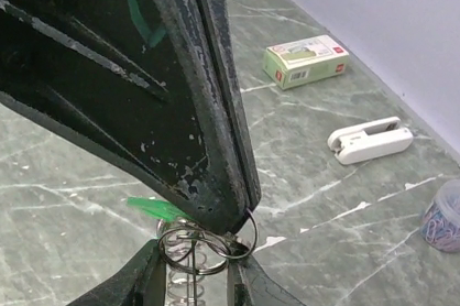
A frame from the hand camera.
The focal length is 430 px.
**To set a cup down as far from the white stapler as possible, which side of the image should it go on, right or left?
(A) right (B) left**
B

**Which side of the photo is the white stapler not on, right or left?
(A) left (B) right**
A

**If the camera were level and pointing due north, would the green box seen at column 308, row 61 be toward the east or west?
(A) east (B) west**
A

